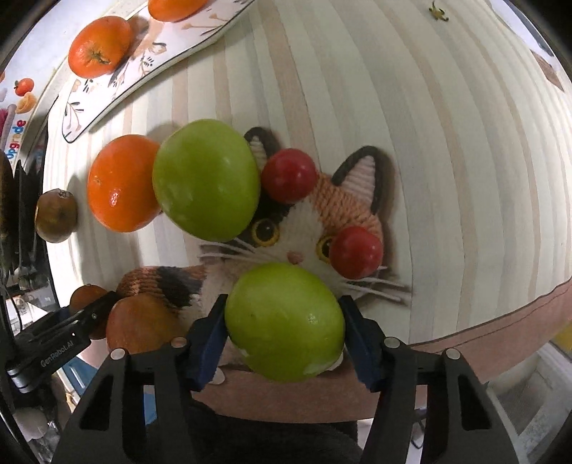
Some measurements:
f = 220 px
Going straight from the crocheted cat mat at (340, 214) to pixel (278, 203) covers 1.4 inches.
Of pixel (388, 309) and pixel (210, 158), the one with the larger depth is pixel (388, 309).
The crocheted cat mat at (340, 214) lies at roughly 4.7 inches from the camera.
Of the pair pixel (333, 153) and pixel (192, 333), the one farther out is pixel (333, 153).
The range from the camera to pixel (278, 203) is 5.0 inches.
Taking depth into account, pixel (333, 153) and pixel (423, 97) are 3.0 inches apart.
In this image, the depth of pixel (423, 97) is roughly 3.8 inches.
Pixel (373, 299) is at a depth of 4.8 inches.
